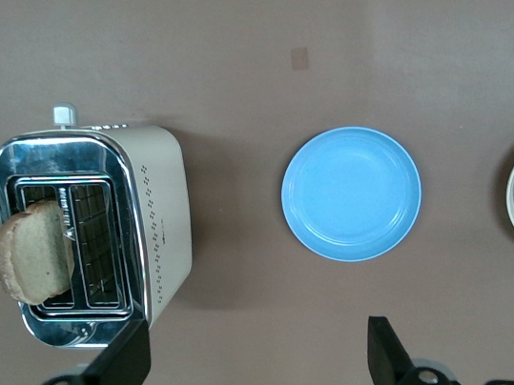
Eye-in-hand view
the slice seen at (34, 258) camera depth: 377 mm
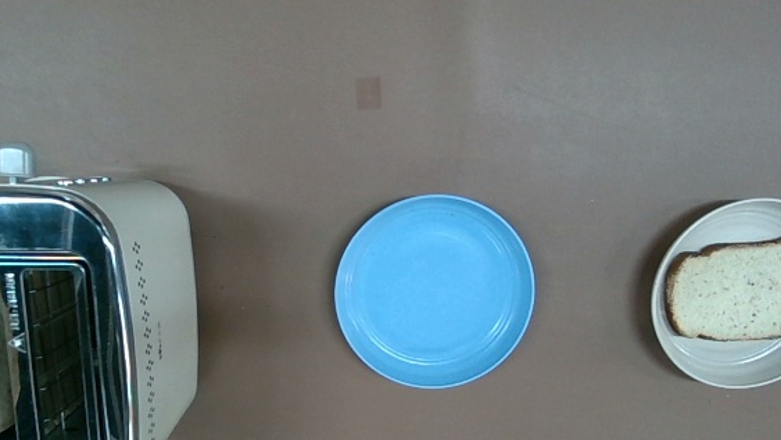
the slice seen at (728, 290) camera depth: 541 mm
